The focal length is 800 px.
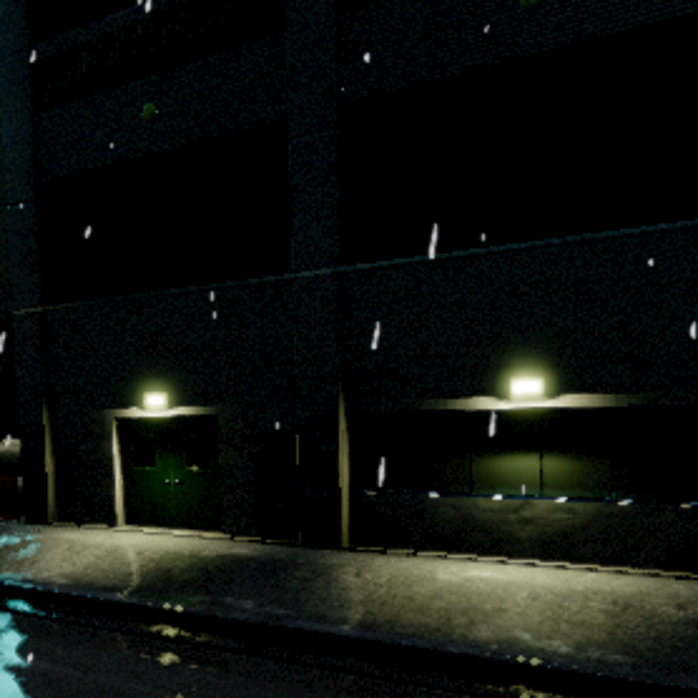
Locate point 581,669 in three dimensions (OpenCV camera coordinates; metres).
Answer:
(2.15, 3.02, 7.26)

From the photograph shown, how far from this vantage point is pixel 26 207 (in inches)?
747

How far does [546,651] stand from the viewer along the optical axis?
9.33 m

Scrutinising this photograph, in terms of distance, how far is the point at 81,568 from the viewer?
47.1 feet

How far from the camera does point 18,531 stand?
17541 mm

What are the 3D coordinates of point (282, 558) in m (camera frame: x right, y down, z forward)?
(-1.20, 3.79, 13.76)

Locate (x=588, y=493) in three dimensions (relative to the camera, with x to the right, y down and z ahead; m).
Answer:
(3.76, 2.40, 12.83)

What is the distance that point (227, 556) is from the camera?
46.1 feet

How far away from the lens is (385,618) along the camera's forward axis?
10.8 metres

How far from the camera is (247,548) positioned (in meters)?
14.8

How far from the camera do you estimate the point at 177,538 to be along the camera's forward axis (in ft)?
52.9

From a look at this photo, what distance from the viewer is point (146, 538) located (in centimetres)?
1616
